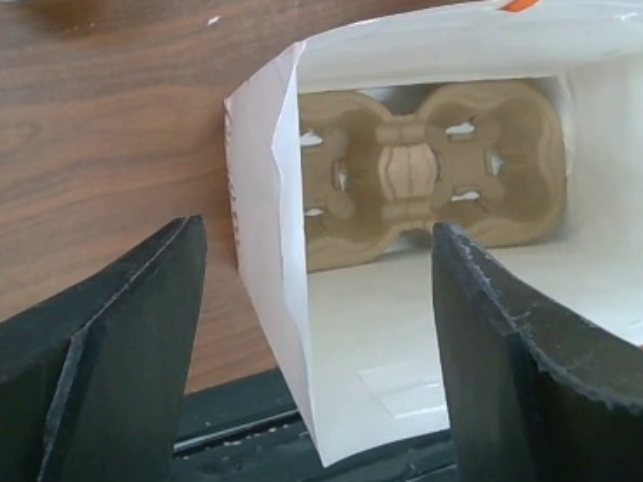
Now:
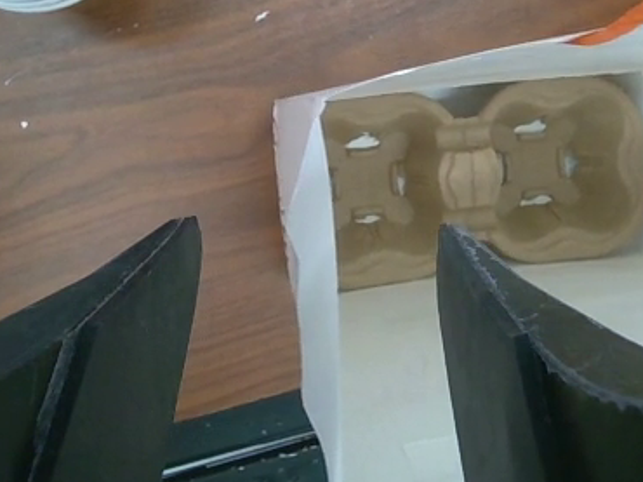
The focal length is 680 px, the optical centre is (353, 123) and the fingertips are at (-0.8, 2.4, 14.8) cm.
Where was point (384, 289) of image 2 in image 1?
[330, 273]
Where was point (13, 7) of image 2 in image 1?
out of view
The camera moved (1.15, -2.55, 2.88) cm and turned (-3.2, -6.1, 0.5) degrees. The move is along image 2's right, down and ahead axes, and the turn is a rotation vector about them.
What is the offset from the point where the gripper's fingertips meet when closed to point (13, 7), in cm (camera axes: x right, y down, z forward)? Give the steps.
In image 1: out of view, so can't triangulate
Depth ~ 29.2 cm
Right of the camera ~ -14.8 cm
Down from the camera ~ -5.0 cm
From the fingertips = (right, down, depth) - fingertips = (-14.8, -5.0, 29.2) - (-0.8, 2.4, 14.8) = (-14.0, -7.4, 14.4) cm
Between the fingers? no
